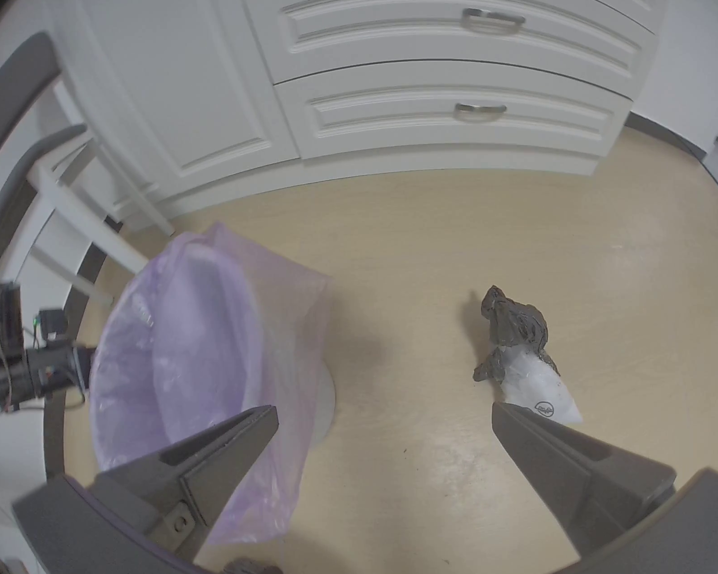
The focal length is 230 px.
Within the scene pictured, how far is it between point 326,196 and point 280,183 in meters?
0.14

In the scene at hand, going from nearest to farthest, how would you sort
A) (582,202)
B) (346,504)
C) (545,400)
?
(545,400) → (346,504) → (582,202)

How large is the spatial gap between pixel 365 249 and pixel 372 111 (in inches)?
11.19

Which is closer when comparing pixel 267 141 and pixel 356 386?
pixel 356 386

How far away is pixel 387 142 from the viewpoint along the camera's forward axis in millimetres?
464

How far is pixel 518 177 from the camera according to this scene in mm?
477

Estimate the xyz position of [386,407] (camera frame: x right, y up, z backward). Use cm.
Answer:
(3.8, -17.6, -31.5)

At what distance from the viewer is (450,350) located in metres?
0.33

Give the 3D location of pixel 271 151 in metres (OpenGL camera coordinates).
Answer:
(-0.209, 0.315, -0.491)

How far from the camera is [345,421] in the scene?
31.7cm

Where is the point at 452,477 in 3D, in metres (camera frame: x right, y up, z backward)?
(0.124, -0.263, -0.248)

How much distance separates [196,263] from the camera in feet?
0.60

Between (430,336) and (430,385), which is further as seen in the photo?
(430,336)

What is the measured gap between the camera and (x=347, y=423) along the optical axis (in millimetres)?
314

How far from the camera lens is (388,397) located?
1.054 ft

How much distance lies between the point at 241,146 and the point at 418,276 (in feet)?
1.64

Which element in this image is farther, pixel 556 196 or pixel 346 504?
pixel 556 196

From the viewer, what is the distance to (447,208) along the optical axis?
18.35 inches

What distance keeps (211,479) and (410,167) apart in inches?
24.34

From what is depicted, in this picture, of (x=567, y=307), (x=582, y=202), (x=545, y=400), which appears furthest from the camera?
(x=582, y=202)

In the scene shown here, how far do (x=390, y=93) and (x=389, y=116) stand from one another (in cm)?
4.9

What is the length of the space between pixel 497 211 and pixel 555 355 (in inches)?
12.36

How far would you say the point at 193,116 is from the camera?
0.39 m
